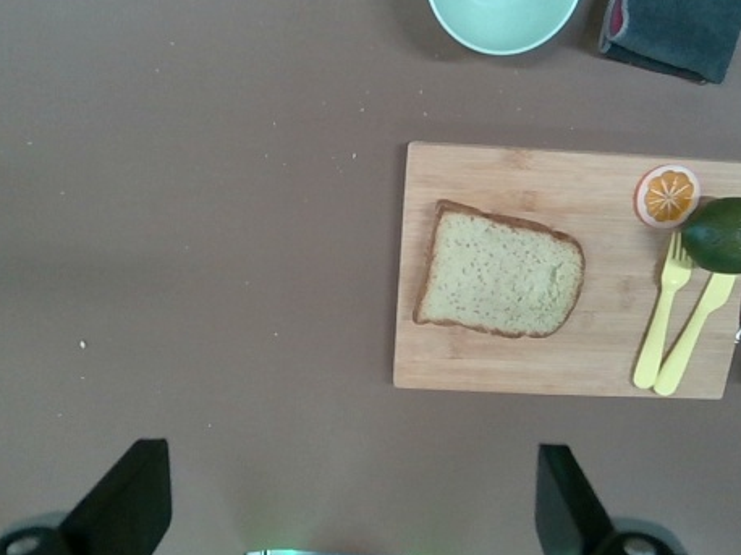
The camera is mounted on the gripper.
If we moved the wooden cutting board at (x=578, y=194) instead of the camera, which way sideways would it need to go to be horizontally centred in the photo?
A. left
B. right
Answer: A
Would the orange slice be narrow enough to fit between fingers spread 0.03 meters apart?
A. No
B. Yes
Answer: A
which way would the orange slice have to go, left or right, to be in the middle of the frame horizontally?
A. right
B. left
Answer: B
